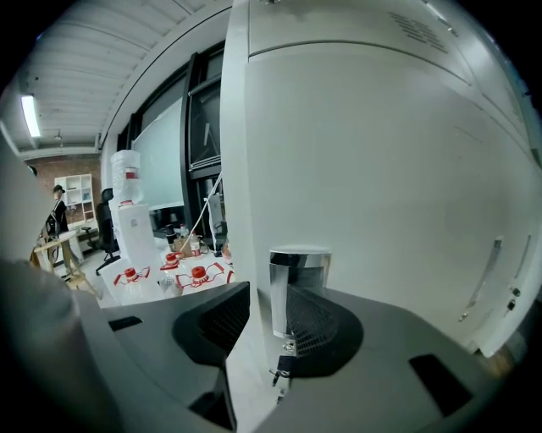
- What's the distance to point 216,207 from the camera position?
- 46.0 in
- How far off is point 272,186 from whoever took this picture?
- 4.0 in
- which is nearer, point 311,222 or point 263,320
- point 311,222
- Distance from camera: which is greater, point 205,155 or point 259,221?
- point 205,155
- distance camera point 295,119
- 3.4 in
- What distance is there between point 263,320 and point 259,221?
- 4.7 in
